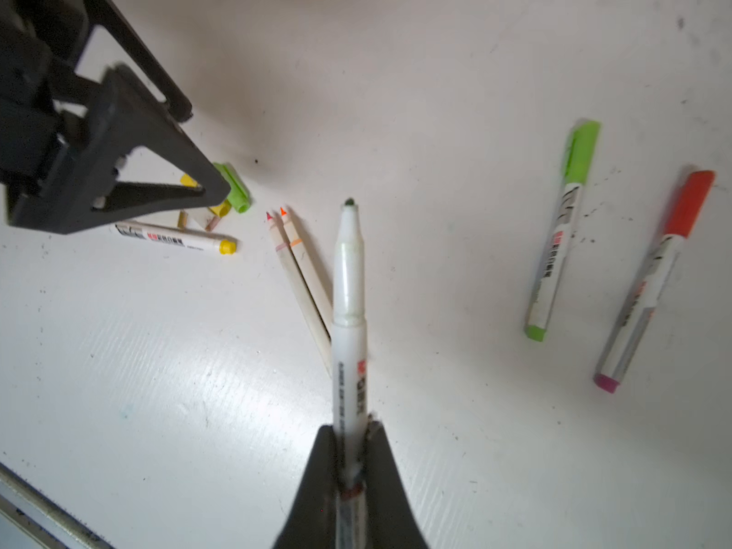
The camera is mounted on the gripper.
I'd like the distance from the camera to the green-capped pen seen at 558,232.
207 millimetres
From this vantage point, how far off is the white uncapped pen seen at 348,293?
78 millimetres
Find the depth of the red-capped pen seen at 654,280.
199 millimetres
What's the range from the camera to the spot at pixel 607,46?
226 millimetres
